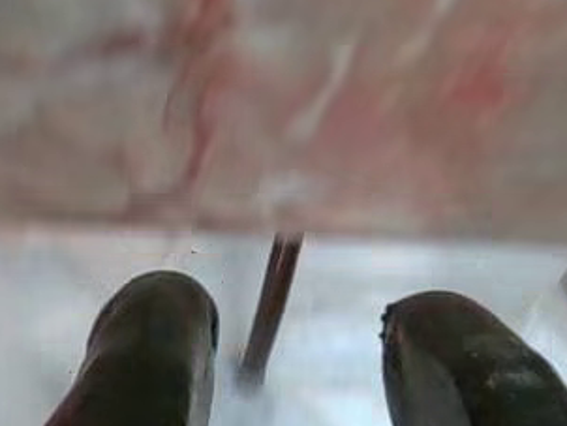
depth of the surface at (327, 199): 43.8 cm
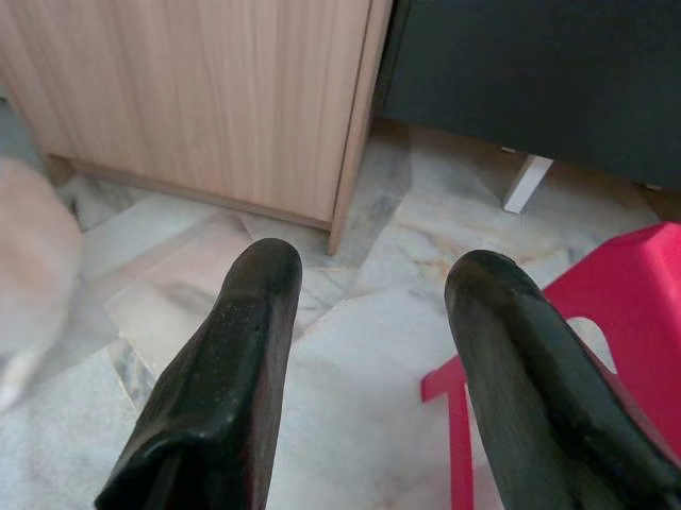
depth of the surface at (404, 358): 72.7 cm
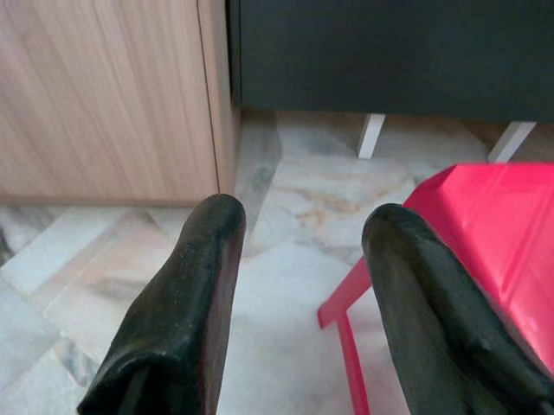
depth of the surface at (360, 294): 52.1 cm
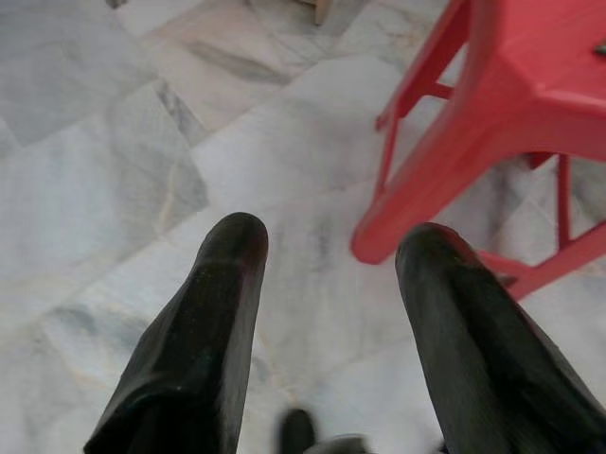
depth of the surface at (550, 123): 33.0 cm
